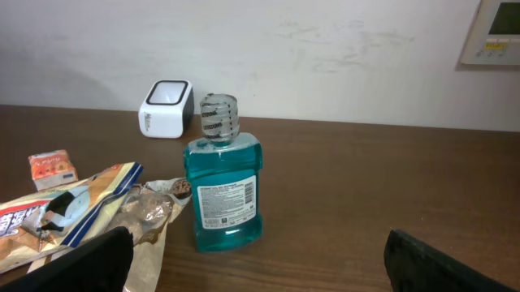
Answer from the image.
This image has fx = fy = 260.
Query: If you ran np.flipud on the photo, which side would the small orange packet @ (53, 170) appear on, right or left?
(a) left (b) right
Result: a
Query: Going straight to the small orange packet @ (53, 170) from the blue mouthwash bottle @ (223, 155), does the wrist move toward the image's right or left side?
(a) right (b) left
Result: b
